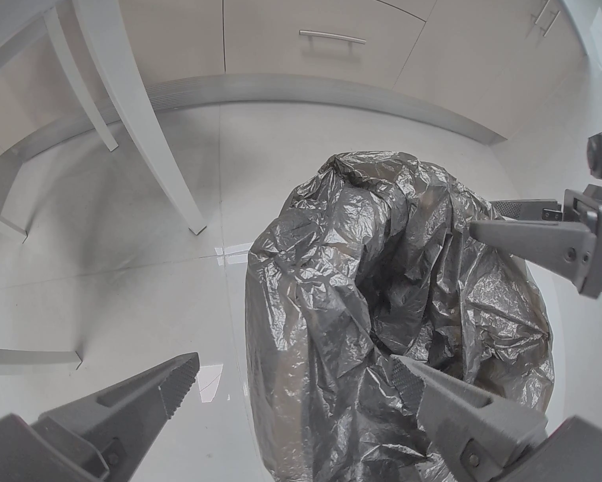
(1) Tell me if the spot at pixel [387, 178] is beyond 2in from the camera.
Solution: yes
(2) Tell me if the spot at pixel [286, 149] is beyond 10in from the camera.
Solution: yes
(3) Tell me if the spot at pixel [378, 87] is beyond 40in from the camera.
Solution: no
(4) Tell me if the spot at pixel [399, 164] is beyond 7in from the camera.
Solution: no
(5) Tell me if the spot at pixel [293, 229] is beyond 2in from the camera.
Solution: yes
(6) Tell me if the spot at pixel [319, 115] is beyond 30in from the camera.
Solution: no
